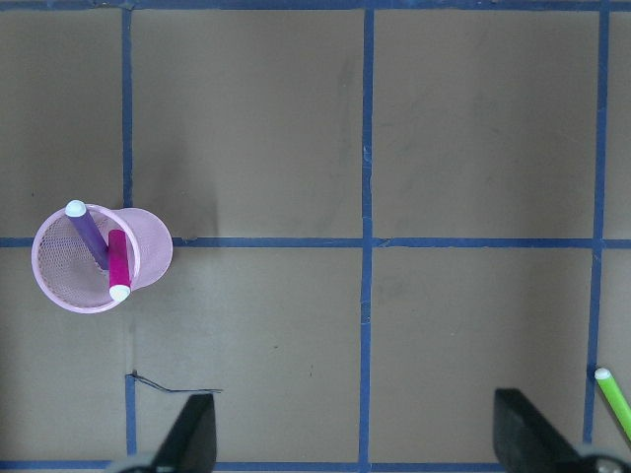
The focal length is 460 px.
the spot at pixel (498,293) camera range - 47.5 cm
the spot at pixel (300,243) depth estimate - 47.3 cm
depth diff the spot at pixel (338,219) - the spot at pixel (61,240) - 6.9 cm
closer: the spot at pixel (62,216) or the spot at pixel (599,163) - The spot at pixel (62,216)
depth of the spot at pixel (563,189) - 46.9 cm
the spot at pixel (338,219)–the spot at pixel (599,163) distance - 27.3 cm
